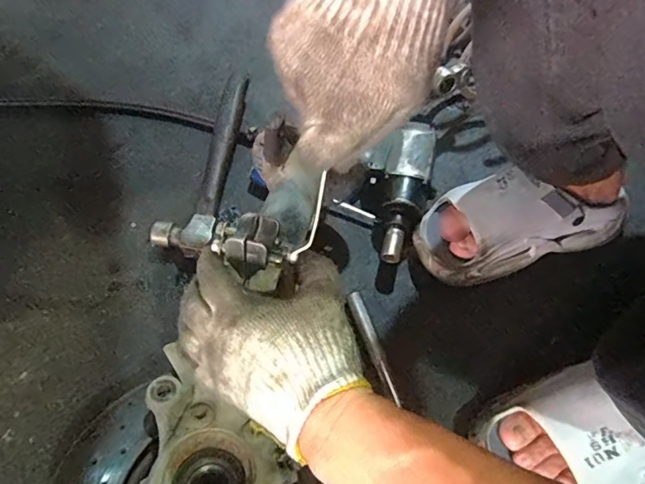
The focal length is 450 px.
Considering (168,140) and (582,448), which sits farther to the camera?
(168,140)

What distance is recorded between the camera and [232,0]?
3.107 feet

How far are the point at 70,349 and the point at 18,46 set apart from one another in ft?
2.156

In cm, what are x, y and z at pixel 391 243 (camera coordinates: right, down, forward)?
(8.6, 0.1, 57.9)

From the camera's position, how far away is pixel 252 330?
0.300m

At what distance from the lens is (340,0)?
0.790 feet

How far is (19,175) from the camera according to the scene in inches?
25.42

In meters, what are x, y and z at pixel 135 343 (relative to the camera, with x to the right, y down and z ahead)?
(-0.233, 0.125, 0.545)

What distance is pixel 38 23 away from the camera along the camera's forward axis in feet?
2.740

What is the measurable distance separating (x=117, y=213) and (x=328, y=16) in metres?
0.494

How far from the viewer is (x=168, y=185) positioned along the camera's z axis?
0.662 m

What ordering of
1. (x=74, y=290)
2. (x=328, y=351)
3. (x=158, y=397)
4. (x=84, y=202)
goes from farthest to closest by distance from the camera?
(x=84, y=202) > (x=74, y=290) > (x=158, y=397) > (x=328, y=351)

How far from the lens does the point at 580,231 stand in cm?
60.2

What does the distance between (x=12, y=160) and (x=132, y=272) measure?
277mm

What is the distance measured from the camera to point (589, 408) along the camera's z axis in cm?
45.2

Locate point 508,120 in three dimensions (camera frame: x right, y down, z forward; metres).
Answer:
(0.203, -0.134, 0.508)

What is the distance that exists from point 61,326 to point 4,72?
2.121 feet

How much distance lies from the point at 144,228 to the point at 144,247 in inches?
1.45

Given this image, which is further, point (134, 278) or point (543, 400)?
point (134, 278)

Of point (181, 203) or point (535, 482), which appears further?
point (181, 203)

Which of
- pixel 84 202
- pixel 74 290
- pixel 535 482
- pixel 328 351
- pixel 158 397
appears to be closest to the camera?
pixel 535 482

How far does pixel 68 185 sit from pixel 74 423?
1.136ft

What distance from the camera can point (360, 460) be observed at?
26.4cm
